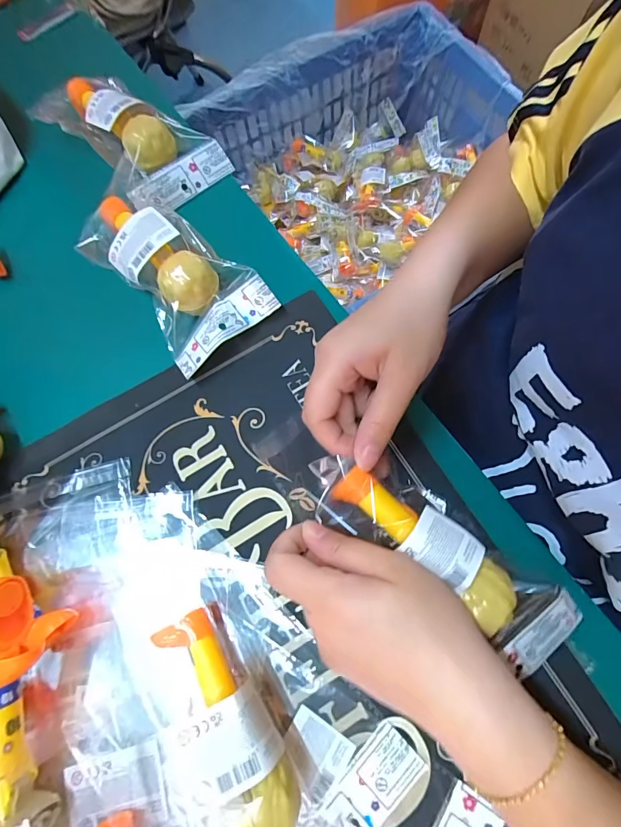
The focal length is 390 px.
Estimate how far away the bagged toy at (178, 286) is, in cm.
31.1
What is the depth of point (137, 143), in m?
0.330
